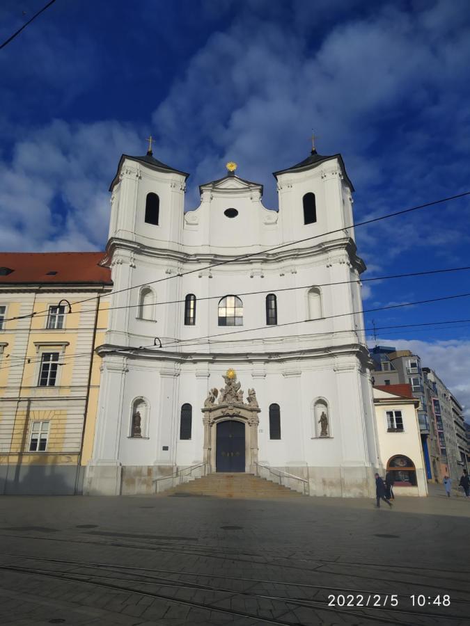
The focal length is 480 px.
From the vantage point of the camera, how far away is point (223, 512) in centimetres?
1783

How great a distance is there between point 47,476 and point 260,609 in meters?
23.9

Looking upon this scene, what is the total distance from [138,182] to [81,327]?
11046 mm

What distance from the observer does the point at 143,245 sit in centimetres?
3181

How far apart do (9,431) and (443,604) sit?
26475 millimetres

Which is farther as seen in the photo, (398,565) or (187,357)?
(187,357)

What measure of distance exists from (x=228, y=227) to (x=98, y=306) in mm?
10979

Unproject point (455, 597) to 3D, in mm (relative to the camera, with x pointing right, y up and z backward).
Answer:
(2977, -3848, -6539)

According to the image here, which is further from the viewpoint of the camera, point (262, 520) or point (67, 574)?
point (262, 520)

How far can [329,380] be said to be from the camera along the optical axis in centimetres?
2969

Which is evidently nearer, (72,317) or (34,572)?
(34,572)

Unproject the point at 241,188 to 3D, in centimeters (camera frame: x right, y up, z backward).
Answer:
(46, 922, -3584)

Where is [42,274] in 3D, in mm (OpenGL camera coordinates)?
(-13155, 2636, -32969)

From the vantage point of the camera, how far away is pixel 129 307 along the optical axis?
30.5 m

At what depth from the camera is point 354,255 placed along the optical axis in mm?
32719

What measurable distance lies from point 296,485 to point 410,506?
23.5 ft

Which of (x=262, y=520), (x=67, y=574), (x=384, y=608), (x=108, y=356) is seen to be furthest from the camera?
(x=108, y=356)

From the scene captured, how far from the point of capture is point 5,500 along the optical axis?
22359 millimetres

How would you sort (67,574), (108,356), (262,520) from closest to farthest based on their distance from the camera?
(67,574)
(262,520)
(108,356)

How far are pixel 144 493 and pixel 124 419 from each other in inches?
169

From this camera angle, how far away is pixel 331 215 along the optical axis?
3269 cm

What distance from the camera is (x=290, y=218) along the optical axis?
112ft

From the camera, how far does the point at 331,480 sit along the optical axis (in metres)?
27.6
